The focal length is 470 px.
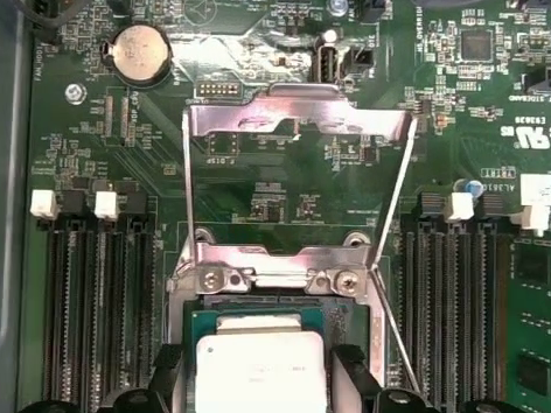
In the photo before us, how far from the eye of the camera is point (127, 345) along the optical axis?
0.524 ft

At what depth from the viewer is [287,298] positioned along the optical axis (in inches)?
6.36

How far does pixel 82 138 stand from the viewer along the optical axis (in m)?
0.16

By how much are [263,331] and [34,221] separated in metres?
0.09

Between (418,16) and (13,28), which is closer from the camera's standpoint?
(13,28)

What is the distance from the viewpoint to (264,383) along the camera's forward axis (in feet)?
0.50

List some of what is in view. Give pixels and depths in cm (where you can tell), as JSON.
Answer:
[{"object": "cpu cover", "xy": [298, 107], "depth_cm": 11.7}, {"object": "coin battery", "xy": [141, 53], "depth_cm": 15.7}, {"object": "thin wire locking lever", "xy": [395, 333]}]

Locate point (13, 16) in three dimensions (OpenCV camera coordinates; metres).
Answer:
(-0.090, -0.065, 0.148)

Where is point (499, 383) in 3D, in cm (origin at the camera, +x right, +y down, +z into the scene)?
(7.6, 6.0, 16.8)

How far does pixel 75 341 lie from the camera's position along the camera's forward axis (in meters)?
0.16

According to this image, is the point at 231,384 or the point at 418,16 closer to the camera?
the point at 231,384

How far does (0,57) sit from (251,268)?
0.11 m

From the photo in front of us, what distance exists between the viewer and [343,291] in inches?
6.35

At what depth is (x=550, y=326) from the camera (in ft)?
0.49

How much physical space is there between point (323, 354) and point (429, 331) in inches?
1.55

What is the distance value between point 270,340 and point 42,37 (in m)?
0.13

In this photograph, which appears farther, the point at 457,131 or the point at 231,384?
the point at 457,131

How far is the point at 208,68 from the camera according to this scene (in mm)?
165
